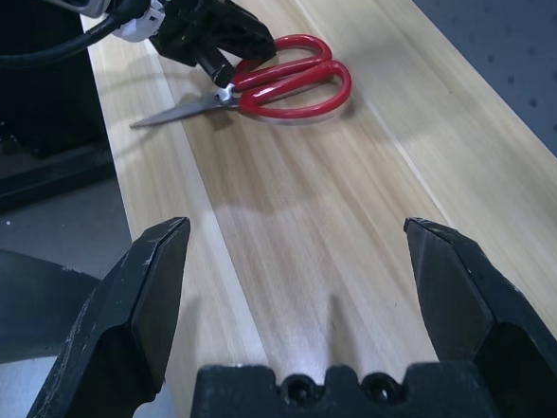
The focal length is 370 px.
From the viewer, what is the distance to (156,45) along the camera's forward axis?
0.25 metres

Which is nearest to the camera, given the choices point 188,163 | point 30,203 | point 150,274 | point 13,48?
point 150,274

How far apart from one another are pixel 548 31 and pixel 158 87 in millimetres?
272

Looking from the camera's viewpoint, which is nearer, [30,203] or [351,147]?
[351,147]

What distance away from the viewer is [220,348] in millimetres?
198

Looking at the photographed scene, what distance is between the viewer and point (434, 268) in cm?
10.5

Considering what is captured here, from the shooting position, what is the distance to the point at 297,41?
31.3cm

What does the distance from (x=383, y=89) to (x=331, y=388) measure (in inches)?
10.84

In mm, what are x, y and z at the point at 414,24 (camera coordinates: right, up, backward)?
(120, 163, -332)

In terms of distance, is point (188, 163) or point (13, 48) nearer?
point (188, 163)

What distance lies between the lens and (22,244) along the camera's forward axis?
33.51 inches

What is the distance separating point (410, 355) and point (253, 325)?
0.08 meters

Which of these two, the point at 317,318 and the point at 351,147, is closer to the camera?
the point at 317,318

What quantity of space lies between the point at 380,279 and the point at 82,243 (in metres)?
0.81

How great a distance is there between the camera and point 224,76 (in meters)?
0.26

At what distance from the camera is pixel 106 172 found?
0.91 metres

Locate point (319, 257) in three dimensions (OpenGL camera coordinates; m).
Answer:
(0.025, -0.029, -0.224)

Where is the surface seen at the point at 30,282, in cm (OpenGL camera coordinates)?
(-19.6, -5.9, -29.0)

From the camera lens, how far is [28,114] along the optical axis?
81.9 centimetres

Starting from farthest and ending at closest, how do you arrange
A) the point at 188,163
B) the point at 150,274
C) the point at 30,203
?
1. the point at 30,203
2. the point at 188,163
3. the point at 150,274

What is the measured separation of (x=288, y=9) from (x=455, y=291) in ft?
1.06

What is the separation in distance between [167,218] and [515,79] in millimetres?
264

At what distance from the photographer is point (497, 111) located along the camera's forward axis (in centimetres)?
28.3
